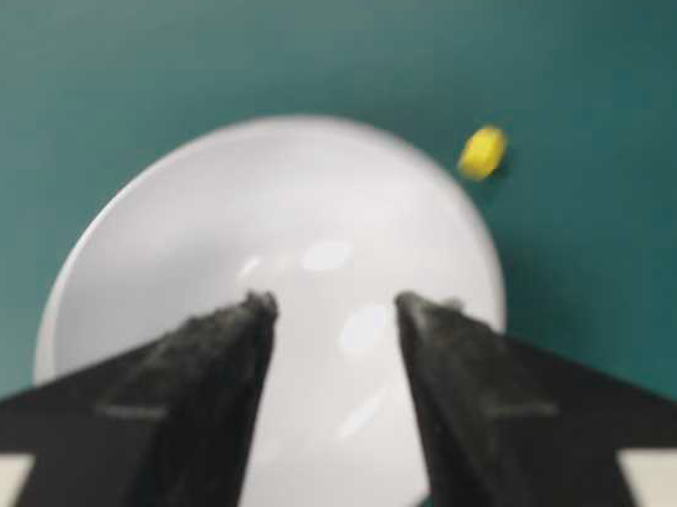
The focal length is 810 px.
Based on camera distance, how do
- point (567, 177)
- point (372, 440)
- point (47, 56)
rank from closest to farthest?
point (372, 440) → point (567, 177) → point (47, 56)

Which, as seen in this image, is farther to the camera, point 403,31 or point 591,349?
point 403,31

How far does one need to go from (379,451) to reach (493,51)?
0.225 m

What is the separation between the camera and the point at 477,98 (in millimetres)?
405

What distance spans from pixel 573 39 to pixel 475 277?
182 mm

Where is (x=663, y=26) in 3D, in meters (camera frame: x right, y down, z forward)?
(0.167, -0.116, 0.415)

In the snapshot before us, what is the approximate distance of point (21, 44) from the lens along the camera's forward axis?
0.455m

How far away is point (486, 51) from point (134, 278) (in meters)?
0.213

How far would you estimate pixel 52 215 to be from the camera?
1.294ft

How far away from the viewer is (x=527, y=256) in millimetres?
365

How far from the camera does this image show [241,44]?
0.437 meters

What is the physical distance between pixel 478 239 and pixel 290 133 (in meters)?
0.091

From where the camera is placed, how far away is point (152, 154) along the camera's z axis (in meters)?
0.407

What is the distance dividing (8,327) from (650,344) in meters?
0.283

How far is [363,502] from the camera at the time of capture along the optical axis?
26.1 centimetres

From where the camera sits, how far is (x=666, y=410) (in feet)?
0.287

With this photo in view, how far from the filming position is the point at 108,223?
32.2 centimetres

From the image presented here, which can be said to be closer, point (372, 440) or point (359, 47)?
point (372, 440)

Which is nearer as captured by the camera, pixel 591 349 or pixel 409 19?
pixel 591 349

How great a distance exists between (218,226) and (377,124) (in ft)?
0.338

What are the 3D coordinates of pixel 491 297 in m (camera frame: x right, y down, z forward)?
(0.054, 0.016, 0.283)

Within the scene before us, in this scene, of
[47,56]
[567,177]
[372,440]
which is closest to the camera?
[372,440]

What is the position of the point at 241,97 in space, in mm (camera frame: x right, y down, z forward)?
(-50, -80, 419)
